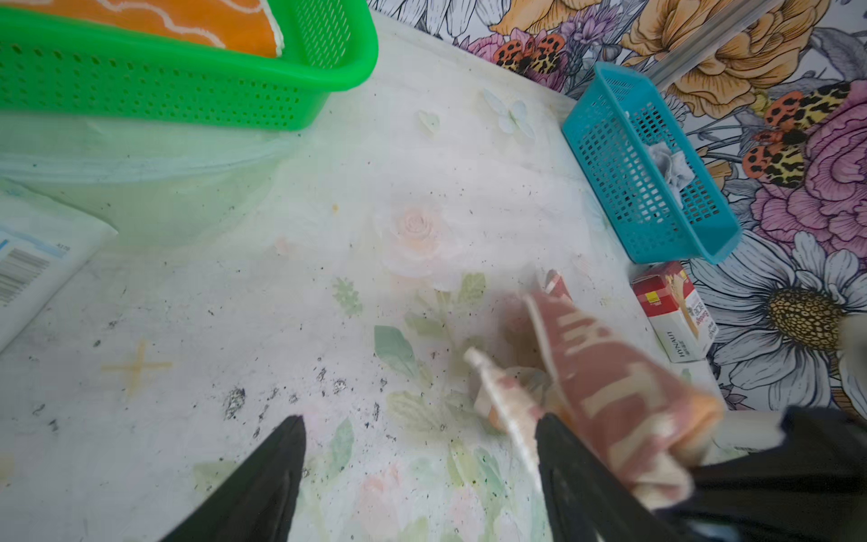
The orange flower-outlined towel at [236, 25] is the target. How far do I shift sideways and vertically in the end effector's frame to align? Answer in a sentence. The gripper should go 167 millimetres to the left and 144 millimetres up.
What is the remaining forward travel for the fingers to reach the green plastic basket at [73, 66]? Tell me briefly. About 143 millimetres along the axis.
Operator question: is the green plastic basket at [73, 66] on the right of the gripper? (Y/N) N
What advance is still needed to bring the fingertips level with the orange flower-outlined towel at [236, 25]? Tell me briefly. Approx. 282 millimetres.
